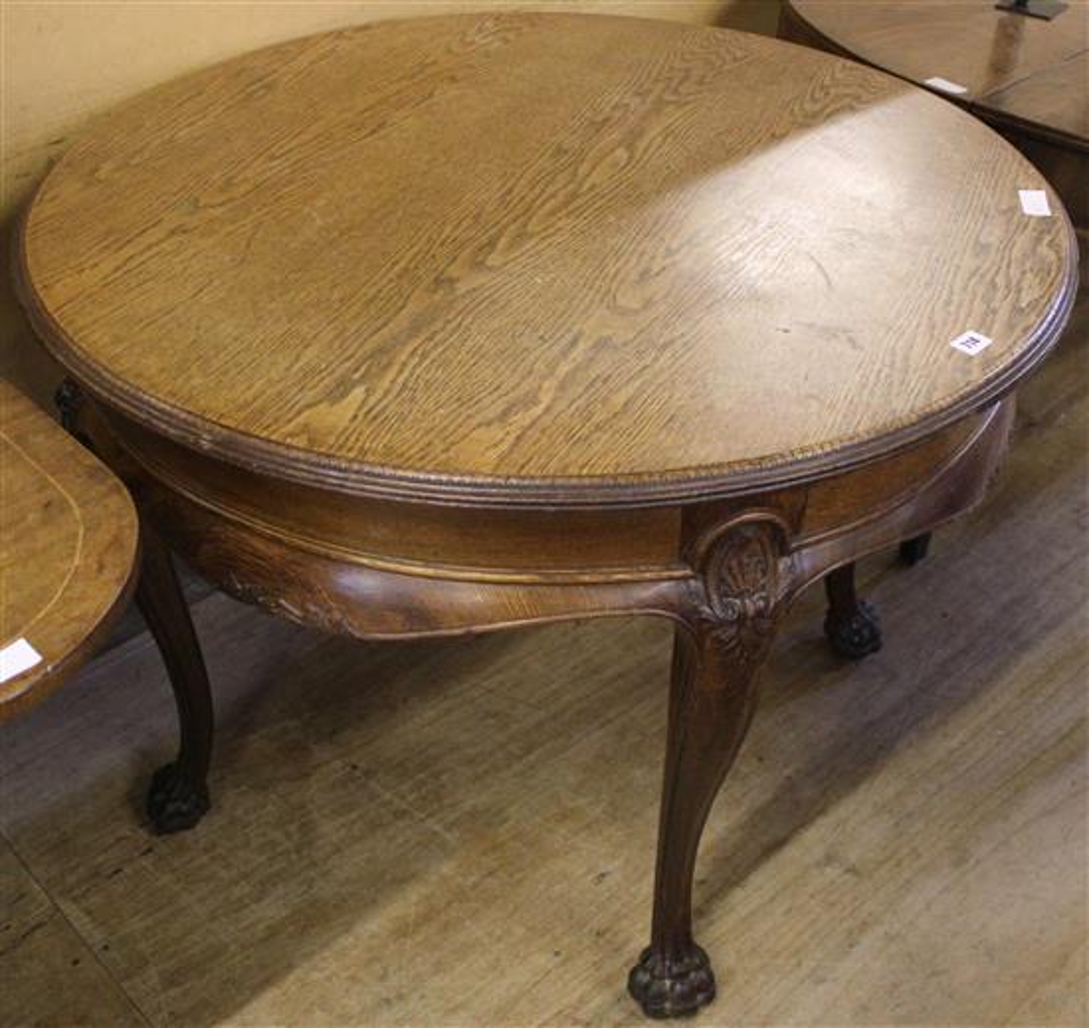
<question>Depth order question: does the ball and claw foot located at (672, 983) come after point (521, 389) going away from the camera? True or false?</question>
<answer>True.</answer>
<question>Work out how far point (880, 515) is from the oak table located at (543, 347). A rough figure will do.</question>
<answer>Approximately 0.4 m.</answer>
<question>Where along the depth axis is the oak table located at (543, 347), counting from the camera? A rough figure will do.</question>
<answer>Approximately 2.1 m.</answer>
